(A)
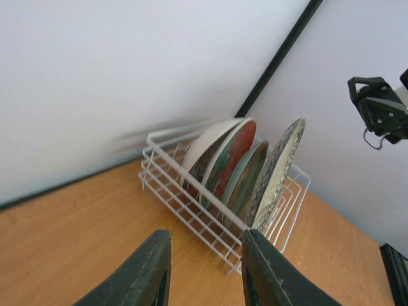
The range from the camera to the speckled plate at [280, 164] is 0.406 meters.
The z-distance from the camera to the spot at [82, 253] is 0.351 meters.
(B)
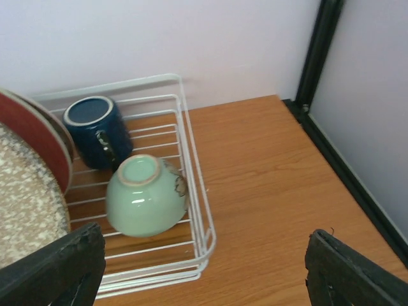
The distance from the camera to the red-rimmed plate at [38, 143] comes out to 0.277 meters.
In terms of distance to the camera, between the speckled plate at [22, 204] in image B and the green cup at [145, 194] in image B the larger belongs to the green cup.
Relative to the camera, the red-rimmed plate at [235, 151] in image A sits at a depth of 0.551 meters.
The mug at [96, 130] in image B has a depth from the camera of 0.348 meters.
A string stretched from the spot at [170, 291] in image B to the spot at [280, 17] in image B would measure 0.457 meters.
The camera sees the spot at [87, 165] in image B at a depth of 0.399 meters.
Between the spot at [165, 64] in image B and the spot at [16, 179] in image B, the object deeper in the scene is the spot at [165, 64] in image B.
